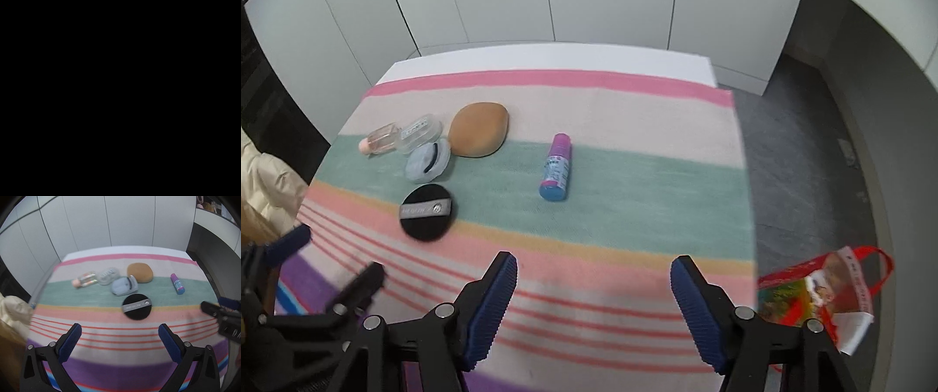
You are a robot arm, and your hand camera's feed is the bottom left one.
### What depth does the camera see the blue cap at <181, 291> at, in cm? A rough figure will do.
The blue cap at <181, 291> has a depth from the camera of 18 centimeters.

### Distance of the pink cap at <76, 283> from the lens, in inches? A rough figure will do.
Seen from the camera, the pink cap at <76, 283> lies at a depth of 8 inches.

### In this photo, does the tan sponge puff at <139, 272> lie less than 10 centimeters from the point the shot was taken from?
nope

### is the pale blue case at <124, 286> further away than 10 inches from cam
nope

